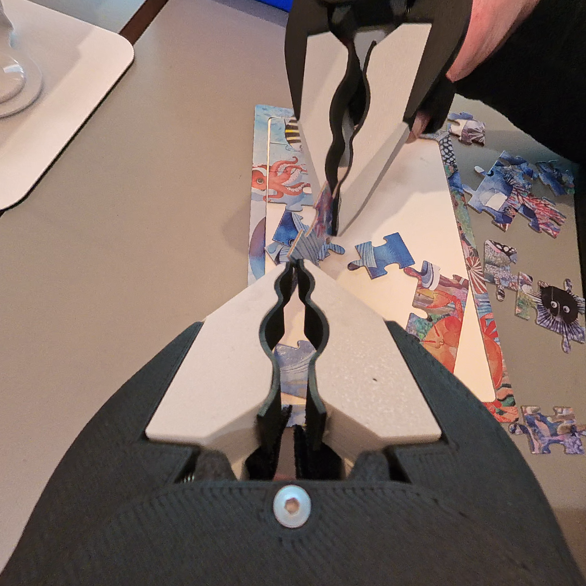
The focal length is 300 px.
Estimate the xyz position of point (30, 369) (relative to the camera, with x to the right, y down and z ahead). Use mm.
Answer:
(-171, 50, 199)

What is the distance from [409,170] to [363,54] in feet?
0.537

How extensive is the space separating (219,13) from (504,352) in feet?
1.524

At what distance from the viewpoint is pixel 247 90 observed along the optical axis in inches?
12.47

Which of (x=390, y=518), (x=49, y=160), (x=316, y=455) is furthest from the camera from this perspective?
(x=49, y=160)

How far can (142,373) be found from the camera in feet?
0.255

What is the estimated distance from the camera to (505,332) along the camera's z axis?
0.266 meters

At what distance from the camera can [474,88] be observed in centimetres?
24.6

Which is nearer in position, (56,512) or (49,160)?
(56,512)

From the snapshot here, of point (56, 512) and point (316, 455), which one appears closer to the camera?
point (56, 512)

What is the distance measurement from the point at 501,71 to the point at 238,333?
28.2cm

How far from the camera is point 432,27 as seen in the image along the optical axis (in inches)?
5.38

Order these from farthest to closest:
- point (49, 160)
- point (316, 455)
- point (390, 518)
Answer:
point (49, 160), point (316, 455), point (390, 518)

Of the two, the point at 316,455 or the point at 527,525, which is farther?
the point at 316,455

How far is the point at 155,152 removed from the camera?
0.894 feet

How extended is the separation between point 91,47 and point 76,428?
34.6 centimetres

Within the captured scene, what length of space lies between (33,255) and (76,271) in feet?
0.108

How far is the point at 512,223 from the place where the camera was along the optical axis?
1.026 feet

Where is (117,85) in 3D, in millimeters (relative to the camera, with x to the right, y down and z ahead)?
(-166, -196, 292)

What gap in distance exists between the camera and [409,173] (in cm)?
31.2

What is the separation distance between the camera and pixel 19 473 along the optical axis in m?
0.179

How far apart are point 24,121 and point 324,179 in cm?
27.1

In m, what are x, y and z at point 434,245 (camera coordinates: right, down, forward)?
(0.133, -0.044, 0.286)
